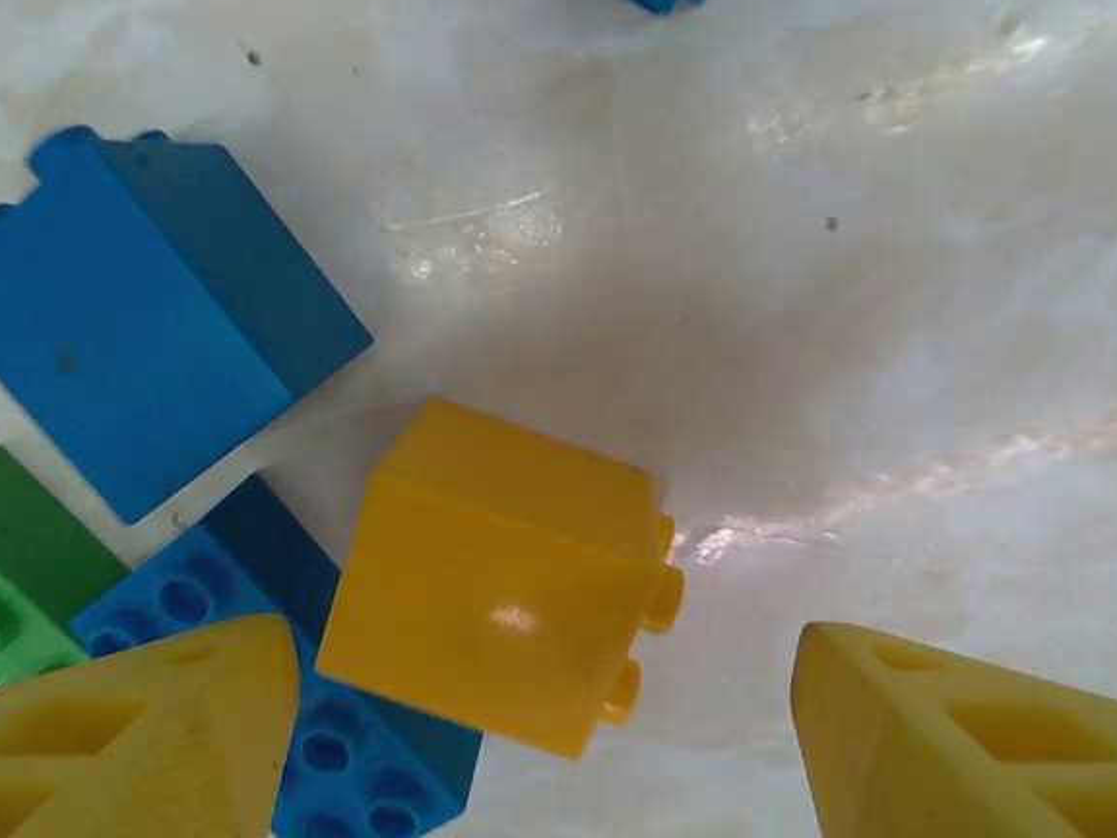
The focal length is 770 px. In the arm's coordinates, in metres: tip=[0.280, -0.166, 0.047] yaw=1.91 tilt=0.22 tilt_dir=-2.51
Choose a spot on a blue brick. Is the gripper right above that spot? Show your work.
Blue brick: pixel (359, 778)
Spot straight below the gripper: (546, 638)
Error right in the image ≈ -0.031 m
Error up in the image ≈ -0.037 m
Image right, in the arm's axes = (cos(yaw), sin(yaw)) = (cos(1.91), sin(1.91)) = (-0.333, 0.943)
Image up, in the arm's axes = (-sin(yaw), cos(yaw)) = (-0.943, -0.333)
Move = error right * image right + error up * image up = -0.031 * (-0.333, 0.943) + (-0.037) * (-0.943, -0.333) = (0.045, -0.017) m
New position = tip + move = (0.280, -0.166) + (0.045, -0.017) = (0.325, -0.183) m
Distance to move = sqrt(0.045^2 + (-0.017)^2) = 0.048 m
Lined up (within 0.02 m)? 0.048 >= 0.02, so no
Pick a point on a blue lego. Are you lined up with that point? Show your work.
Blue lego: pixel (144, 303)
Spot straight below the gripper: (546, 638)
Error right in the image ≈ -0.049 m
Error up in the image ≈ 0.043 m
Image right, in the arm's axes = (cos(yaw), sin(yaw)) = (cos(1.91), sin(1.91)) = (-0.333, 0.943)
Image up, in the arm's axes = (-sin(yaw), cos(yaw)) = (-0.943, -0.333)
Move = error right * image right + error up * image up = -0.049 * (-0.333, 0.943) + 0.043 * (-0.943, -0.333) = (-0.024, -0.061) m
New position = tip + move = (0.280, -0.166) + (-0.024, -0.061) = (0.256, -0.227) m
Distance to move = sqrt((-0.024)^2 + (-0.061)^2) = 0.066 m
Lined up (within 0.02 m)? 0.066 >= 0.02, so no
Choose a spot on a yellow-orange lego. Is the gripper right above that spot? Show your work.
Yellow-orange lego: pixel (505, 571)
Spot straight below the gripper: (546, 638)
Error right in the image ≈ -0.006 m
Error up in the image ≈ 0.010 m
Image right, in the arm's axes = (cos(yaw), sin(yaw)) = (cos(1.91), sin(1.91)) = (-0.333, 0.943)
Image up, in the arm's axes = (-sin(yaw), cos(yaw)) = (-0.943, -0.333)
Move = error right * image right + error up * image up = -0.006 * (-0.333, 0.943) + 0.010 * (-0.943, -0.333) = (-0.007, -0.009) m
New position = tip + move = (0.280, -0.166) + (-0.007, -0.009) = (0.273, -0.175) m
Distance to move = sqrt((-0.007)^2 + (-0.009)^2) = 0.011 m
Lined up (within 0.02 m)? 0.011 < 0.02, so yes
